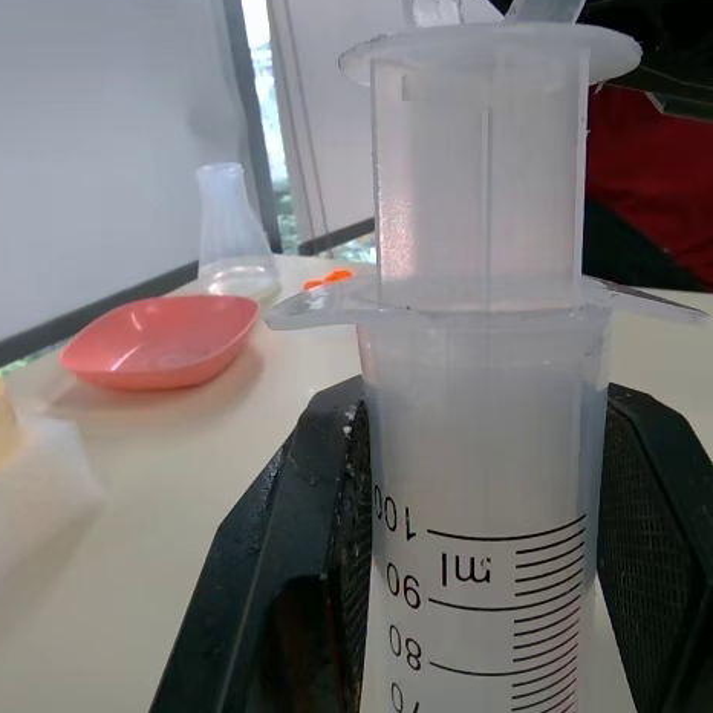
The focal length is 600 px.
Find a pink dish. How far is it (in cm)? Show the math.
Location: (159, 341)
Opposite edges: (65, 349), (245, 338)
Span in pixels = √((245 - 65)² + (349 - 338)²) = 180 px
True span ≈ 14.6 cm
Depth = focal length · true span / span in pixels = 600 · 14.6 / 180 = 48.7 cm
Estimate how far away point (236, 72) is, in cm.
87.7
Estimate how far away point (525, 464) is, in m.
0.08
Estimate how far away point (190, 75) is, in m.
0.81
